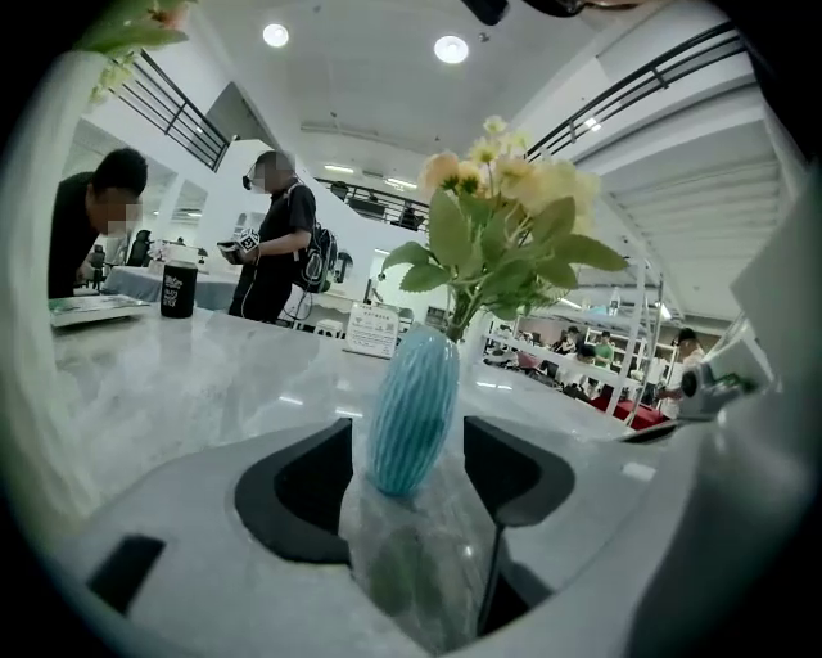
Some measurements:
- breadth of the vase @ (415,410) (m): 0.05
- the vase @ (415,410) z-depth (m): 0.11
